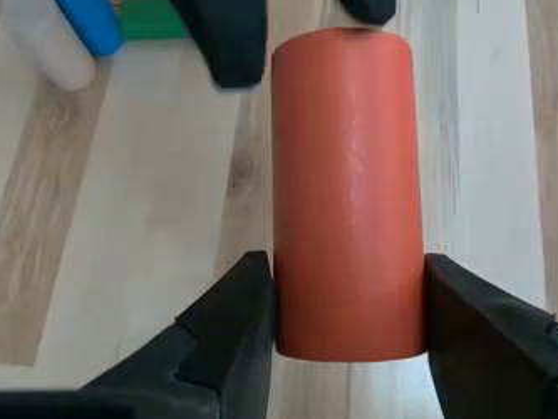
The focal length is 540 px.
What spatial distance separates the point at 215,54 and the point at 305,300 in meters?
0.063

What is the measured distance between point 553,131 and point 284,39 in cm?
17.3

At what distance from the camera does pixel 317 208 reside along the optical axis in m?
0.098

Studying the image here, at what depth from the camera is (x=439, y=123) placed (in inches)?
12.47

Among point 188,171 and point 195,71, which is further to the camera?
point 195,71

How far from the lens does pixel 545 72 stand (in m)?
0.322

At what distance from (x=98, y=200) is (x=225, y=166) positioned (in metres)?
0.076

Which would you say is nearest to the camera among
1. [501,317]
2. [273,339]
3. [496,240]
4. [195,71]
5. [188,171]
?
[501,317]

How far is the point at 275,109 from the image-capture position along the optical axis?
109mm

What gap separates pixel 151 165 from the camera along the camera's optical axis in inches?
12.76

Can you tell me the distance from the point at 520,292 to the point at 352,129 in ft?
0.728

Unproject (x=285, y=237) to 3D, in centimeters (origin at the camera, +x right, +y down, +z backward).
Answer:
(0.1, 0.5, -10.2)

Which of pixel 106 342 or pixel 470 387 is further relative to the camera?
pixel 106 342

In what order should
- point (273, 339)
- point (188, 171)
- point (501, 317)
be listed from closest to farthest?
point (501, 317), point (273, 339), point (188, 171)

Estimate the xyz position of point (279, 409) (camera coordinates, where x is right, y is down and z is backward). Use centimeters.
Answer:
(0.0, 9.8, -27.3)

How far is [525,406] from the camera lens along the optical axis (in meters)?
0.065

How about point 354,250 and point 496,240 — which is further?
point 496,240

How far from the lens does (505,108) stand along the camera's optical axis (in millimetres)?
316

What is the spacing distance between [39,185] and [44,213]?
0.019 meters

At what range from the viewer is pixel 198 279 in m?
0.299

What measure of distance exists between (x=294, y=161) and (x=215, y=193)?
216mm

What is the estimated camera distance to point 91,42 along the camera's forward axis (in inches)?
13.21

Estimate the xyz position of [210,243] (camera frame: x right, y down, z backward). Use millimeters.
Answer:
(-38, 19, -305)
